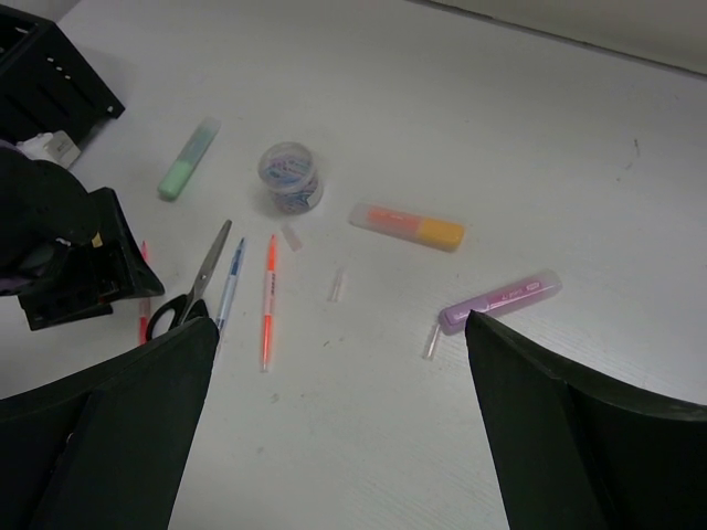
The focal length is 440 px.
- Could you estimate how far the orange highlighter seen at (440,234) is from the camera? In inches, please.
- 17.2 in
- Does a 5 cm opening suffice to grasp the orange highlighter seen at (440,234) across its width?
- yes
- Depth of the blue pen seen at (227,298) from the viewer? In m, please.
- 0.450 m
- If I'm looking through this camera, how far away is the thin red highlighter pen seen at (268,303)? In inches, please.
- 17.3 in
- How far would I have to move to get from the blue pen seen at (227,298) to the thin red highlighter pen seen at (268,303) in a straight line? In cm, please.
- 4.6 cm
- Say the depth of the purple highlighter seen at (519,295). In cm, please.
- 40.7 cm
